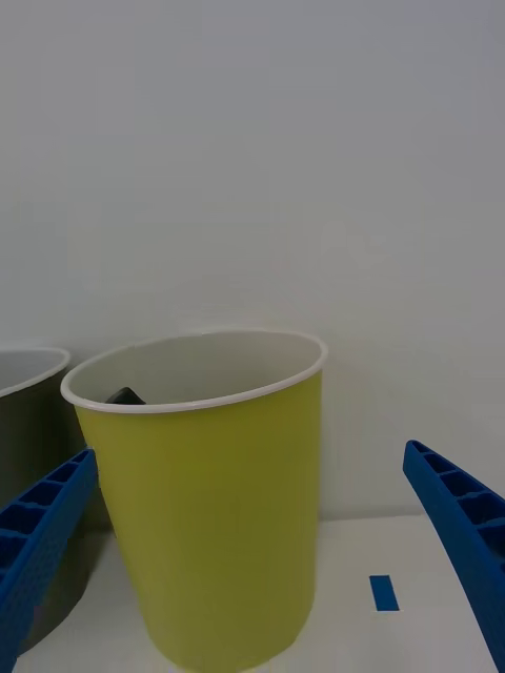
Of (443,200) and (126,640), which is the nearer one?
(126,640)

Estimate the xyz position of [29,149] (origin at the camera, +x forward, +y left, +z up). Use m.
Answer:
(0.392, 0.212, 0.180)

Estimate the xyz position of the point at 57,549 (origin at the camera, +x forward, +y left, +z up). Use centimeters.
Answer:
(11.2, 5.3, -5.8)

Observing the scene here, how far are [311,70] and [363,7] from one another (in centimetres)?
6.4

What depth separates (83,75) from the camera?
375 millimetres

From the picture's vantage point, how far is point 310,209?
15.44 inches

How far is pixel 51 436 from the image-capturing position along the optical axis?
345 millimetres

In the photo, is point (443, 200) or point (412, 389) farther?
point (412, 389)

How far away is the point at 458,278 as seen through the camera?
1.328 ft

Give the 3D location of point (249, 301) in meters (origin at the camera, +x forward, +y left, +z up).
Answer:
(0.416, 0.001, 0.036)

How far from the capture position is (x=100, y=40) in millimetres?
367

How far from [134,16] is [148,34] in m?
0.019

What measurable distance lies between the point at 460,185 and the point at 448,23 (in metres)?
0.134

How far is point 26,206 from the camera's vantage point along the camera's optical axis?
15.87 inches

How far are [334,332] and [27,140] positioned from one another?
35.1cm

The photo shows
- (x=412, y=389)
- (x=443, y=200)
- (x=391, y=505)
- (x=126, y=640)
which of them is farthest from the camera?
(x=391, y=505)

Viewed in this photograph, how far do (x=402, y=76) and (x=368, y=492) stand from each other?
0.424 meters

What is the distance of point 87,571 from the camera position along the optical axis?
421mm

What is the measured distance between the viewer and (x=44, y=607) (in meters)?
0.356

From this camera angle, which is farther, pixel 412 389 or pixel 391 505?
pixel 391 505

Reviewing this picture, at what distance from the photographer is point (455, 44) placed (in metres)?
0.354

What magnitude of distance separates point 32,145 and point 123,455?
31.7cm

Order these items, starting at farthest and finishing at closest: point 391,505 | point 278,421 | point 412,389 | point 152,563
point 391,505 → point 412,389 → point 152,563 → point 278,421
